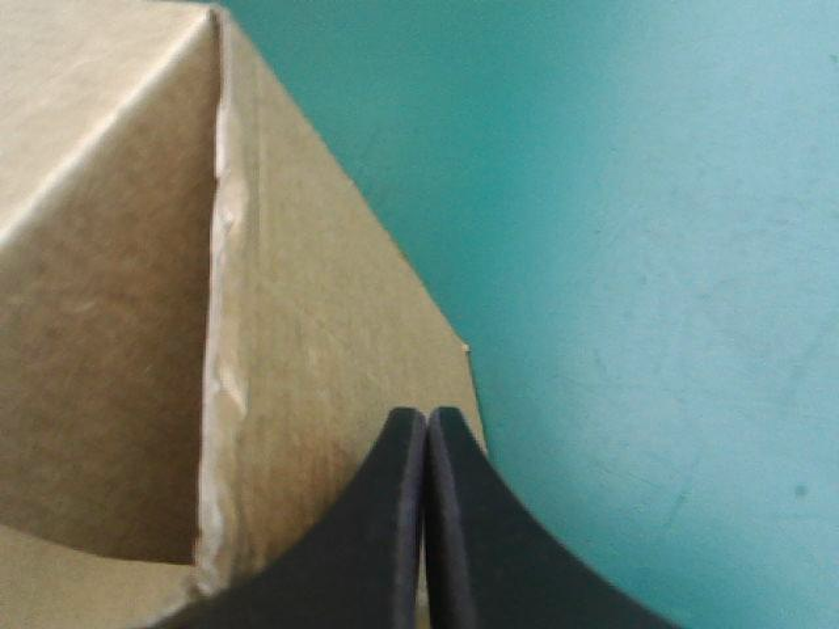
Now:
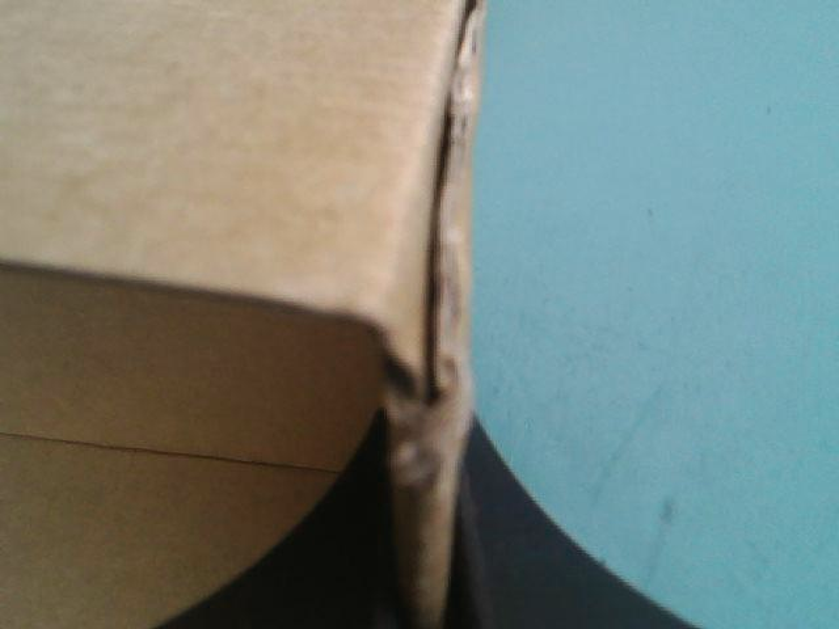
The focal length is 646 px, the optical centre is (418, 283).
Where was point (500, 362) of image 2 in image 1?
[645, 248]
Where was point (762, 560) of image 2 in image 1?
out of view
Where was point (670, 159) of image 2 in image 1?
out of view
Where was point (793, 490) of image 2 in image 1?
out of view
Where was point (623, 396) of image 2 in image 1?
[815, 277]
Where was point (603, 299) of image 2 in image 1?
[782, 165]
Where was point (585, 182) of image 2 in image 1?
[751, 41]
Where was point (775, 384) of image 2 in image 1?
out of view
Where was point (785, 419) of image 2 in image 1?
out of view
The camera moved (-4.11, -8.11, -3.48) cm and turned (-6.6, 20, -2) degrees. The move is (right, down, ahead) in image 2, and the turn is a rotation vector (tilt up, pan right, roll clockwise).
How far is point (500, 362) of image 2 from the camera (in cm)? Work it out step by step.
Match in image 1: (645, 248)
Lens distortion: small
With the camera's turn undone = (645, 248) rotated by (6.6, -20, 2) degrees = (414, 180)
Shift in y = 180 - 362 = -182 px
Pixels from centre = 180 - 283 = -103 px
Depth = (focal length × move down - pixels from centre × move ahead) / shift = (646 × (-8.11) - (-103) × (-3.48)) / (-182) = (-5239.06 - 358.44) / (-182) = -5597.5 / (-182) = 30.8 cm
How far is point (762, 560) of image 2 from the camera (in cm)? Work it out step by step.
Match in image 1: out of view, so can't triangulate
Estimated depth ≈ 28.8 cm
